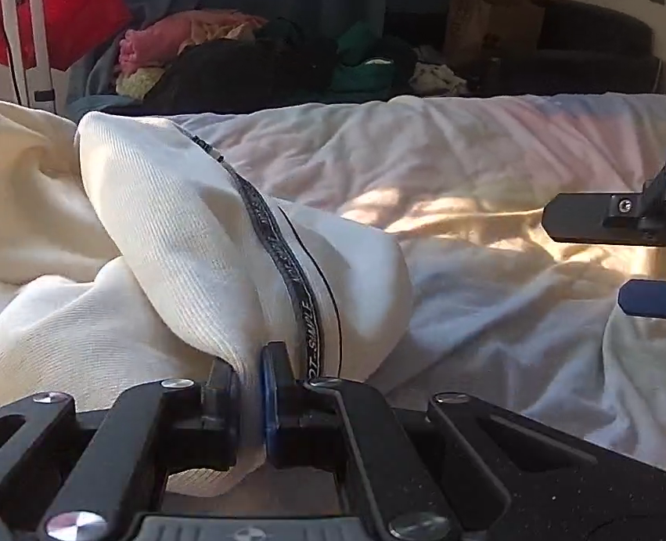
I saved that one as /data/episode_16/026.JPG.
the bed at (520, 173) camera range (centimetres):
63.1
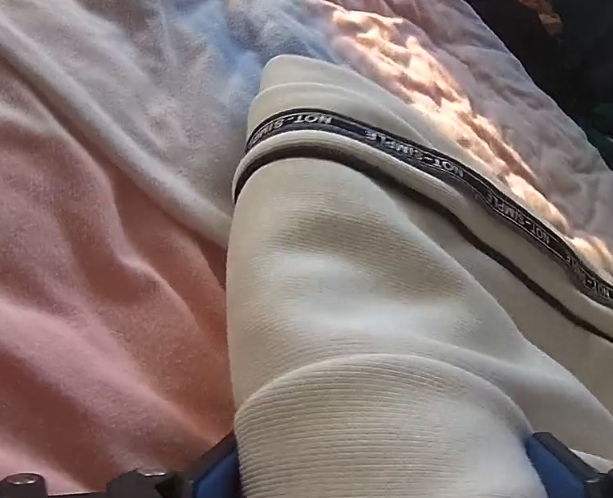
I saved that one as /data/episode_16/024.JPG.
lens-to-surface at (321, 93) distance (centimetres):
22.2
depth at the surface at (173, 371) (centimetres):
18.0
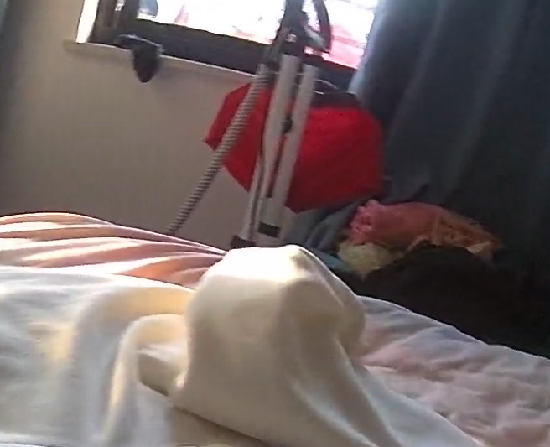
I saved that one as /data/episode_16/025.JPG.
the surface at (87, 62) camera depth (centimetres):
176.6
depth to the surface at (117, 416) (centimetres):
35.8
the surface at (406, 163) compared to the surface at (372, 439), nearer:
surface at (372, 439)
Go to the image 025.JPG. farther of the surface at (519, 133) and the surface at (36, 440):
surface at (519, 133)
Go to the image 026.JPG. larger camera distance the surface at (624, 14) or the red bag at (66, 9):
surface at (624, 14)
